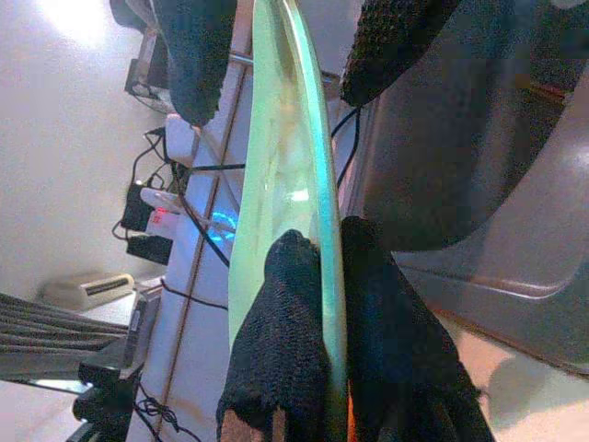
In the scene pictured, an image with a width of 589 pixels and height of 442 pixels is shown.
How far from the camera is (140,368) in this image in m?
0.553

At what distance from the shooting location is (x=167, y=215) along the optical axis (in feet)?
1.959

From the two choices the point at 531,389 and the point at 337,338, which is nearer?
the point at 337,338

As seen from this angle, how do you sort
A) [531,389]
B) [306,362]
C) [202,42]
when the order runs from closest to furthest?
1. [306,362]
2. [202,42]
3. [531,389]

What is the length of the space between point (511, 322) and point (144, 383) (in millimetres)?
547

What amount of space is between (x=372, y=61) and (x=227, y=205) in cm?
48.6

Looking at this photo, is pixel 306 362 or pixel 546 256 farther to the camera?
pixel 546 256

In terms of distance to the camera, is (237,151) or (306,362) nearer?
(306,362)

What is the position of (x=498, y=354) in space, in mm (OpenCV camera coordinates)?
(93, 61, 171)

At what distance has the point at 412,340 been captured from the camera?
60mm

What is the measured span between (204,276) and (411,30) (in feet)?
1.691

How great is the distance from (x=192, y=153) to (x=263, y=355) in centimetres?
53.3

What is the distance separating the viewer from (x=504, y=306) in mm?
170

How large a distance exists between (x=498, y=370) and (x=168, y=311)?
0.482 meters

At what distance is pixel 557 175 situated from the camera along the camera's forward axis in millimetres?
161

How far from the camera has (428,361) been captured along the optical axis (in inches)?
2.31

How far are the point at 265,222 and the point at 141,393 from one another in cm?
50.9

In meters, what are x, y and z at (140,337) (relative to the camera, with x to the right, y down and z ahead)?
(-0.218, 0.159, 0.513)

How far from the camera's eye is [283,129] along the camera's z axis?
0.155 meters

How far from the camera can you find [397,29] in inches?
3.67

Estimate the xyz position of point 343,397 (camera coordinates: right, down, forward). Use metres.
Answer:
(0.008, 0.029, 0.061)

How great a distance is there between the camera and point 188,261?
1.828ft

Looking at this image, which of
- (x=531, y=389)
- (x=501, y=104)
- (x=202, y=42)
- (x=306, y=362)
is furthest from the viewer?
(x=501, y=104)
